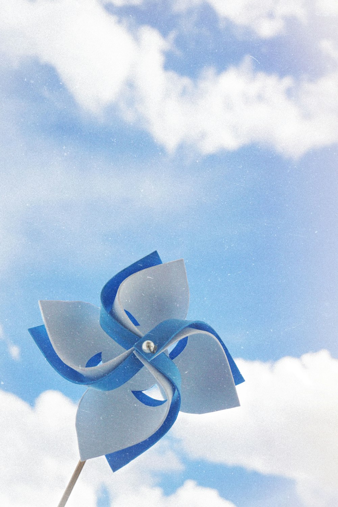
Q1. What's the blue and white pinwheel near x=137, y=359's width (cm)? Leave out the unit.
A1. 14.6

Q2. Please report the distance between the lens and the blue and white pinwheel near x=137, y=359. Use cm. Leave out the unit.
A2. 60.7

Q3. What's the camera depth reading for the white pinwheel blade near x=117, y=418 (cm)? Leave out the unit.
A3. 61.5

